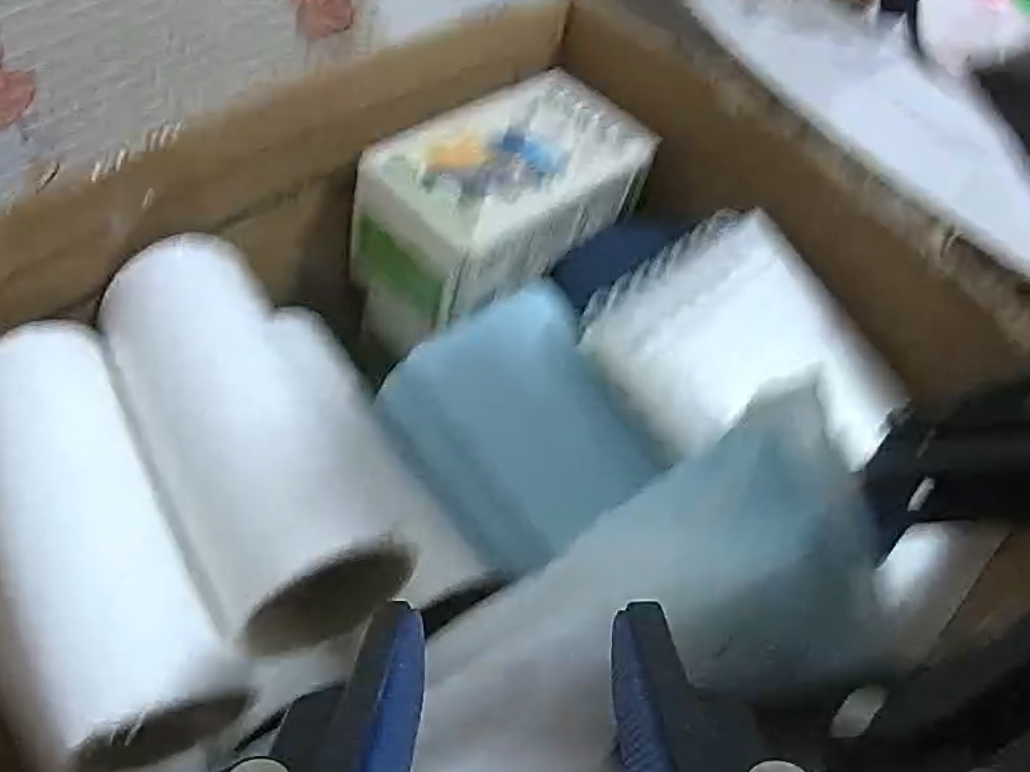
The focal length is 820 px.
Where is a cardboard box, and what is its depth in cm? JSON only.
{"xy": [467, 203], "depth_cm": 22.0}
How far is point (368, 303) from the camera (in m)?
0.26
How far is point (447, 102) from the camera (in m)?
0.25
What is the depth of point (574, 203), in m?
0.24
